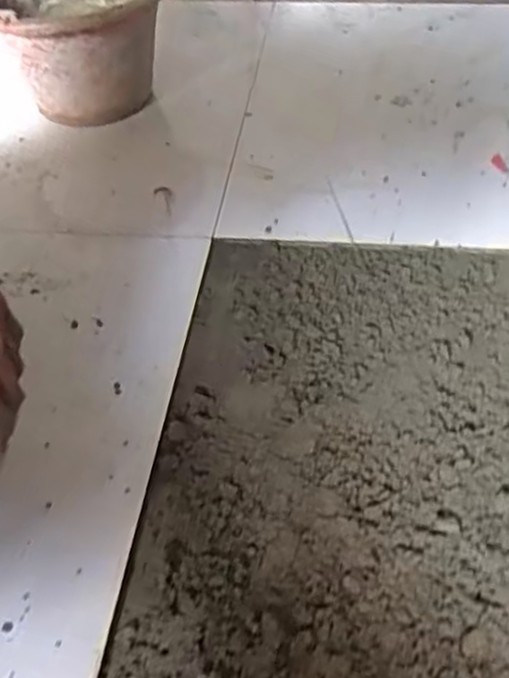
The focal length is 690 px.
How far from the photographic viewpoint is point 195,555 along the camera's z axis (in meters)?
0.54

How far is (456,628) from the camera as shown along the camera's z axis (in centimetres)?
49.2

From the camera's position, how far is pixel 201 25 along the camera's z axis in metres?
1.18

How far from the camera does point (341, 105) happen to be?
38.32 inches

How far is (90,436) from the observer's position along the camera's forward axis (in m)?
0.61

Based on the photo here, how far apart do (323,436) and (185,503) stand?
12.7 cm

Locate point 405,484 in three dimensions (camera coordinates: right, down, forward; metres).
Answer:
(0.123, 0.119, 0.567)

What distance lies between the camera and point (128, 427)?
615 mm

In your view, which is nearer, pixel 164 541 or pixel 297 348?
pixel 164 541

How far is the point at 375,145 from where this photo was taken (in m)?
0.89

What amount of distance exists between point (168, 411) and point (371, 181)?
1.272ft

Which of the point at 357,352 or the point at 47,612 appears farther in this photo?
the point at 357,352

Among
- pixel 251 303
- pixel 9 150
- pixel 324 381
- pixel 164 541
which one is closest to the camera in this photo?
pixel 164 541

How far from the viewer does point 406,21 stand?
1.13 meters

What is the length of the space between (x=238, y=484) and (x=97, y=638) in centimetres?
15.0

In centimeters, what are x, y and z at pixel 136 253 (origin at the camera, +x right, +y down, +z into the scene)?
(-12.8, -9.5, 76.5)

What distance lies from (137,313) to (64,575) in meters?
0.27

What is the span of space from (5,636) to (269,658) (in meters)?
0.18

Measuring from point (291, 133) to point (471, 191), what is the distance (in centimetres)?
27.3

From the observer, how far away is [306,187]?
82.2cm

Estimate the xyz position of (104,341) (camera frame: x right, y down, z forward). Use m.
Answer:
(-0.146, 0.002, 0.691)

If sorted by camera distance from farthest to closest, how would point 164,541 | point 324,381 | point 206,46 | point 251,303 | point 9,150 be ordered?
1. point 206,46
2. point 9,150
3. point 251,303
4. point 324,381
5. point 164,541

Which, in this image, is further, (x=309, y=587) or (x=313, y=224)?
(x=313, y=224)
